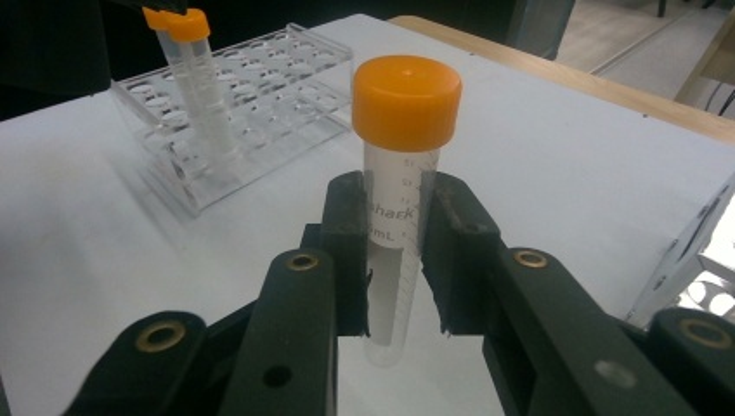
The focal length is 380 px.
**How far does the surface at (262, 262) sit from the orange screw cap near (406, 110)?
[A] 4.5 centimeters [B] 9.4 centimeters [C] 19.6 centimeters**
C

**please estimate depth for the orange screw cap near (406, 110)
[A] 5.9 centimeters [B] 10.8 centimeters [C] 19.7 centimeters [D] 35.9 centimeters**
A

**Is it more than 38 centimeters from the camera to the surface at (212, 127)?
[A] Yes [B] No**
B

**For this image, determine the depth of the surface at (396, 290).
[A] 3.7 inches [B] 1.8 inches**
A

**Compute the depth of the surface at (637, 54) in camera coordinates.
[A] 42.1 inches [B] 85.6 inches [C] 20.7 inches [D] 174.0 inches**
B

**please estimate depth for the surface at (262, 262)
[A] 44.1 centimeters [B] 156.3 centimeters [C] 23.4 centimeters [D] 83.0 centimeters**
C

